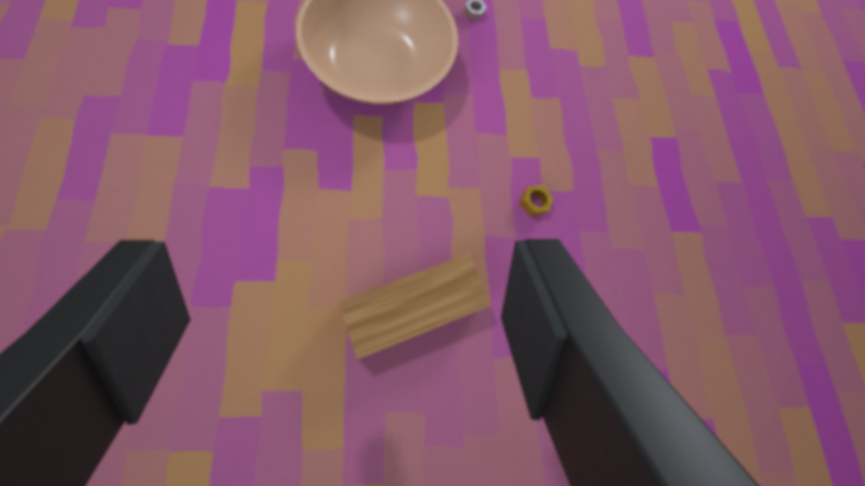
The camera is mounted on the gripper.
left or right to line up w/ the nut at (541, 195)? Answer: Right
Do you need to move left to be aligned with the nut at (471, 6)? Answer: No
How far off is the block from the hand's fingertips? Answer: Approximately 12.0cm
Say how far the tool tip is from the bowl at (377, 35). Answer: Approximately 22.3cm
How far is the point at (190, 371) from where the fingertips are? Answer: Approximately 15.8cm
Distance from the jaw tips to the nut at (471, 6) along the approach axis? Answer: Approximately 25.3cm
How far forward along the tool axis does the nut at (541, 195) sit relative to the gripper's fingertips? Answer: Approximately 14.4cm
